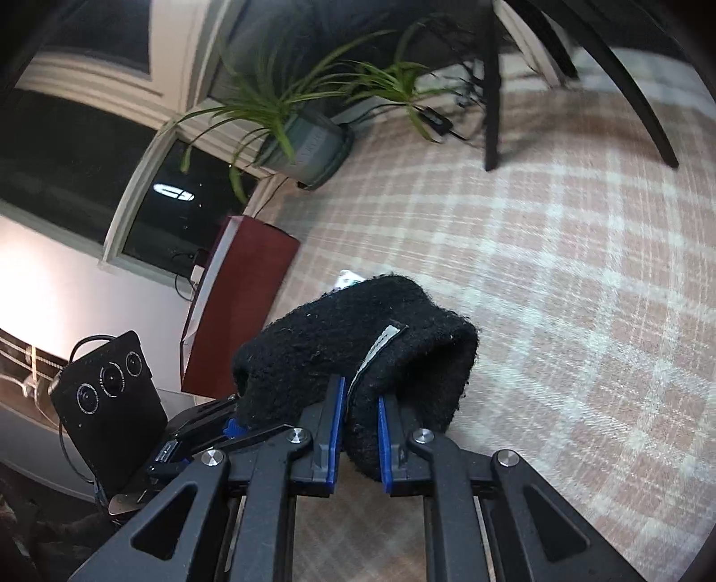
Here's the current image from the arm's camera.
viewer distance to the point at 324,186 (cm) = 43
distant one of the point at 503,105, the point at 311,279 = point at 311,279
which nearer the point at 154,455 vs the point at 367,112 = point at 154,455
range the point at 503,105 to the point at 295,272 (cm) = 35
